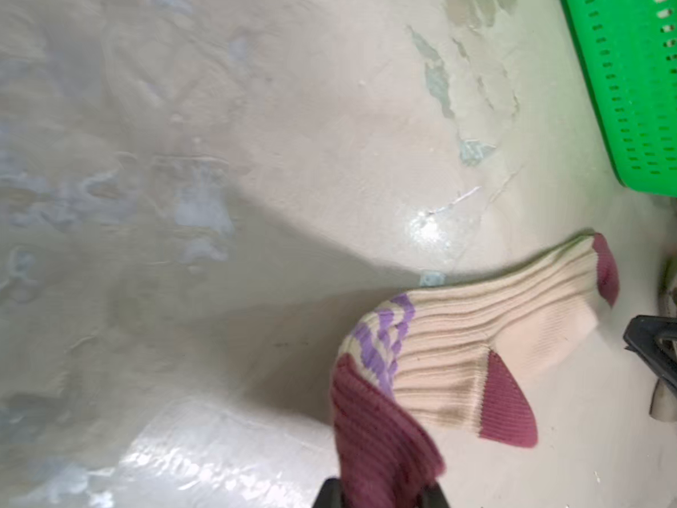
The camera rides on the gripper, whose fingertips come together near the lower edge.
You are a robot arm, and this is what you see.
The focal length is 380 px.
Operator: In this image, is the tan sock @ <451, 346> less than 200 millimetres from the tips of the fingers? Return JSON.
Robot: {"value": true}
